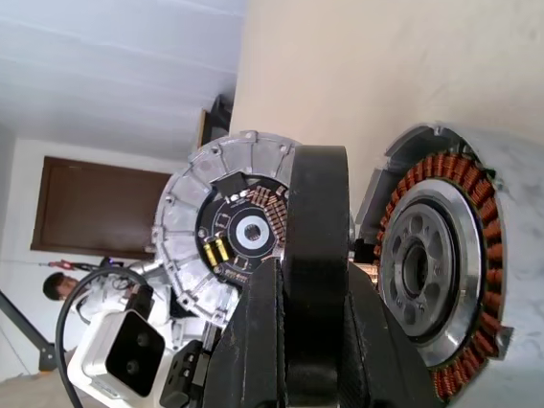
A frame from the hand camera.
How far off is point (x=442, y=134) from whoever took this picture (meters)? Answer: 0.120 meters
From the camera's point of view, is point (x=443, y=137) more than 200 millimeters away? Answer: no
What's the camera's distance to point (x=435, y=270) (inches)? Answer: 4.4 inches
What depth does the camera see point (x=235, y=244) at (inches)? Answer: 6.1 inches
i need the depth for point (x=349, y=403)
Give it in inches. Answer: 2.7 inches
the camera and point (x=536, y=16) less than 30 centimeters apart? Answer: yes
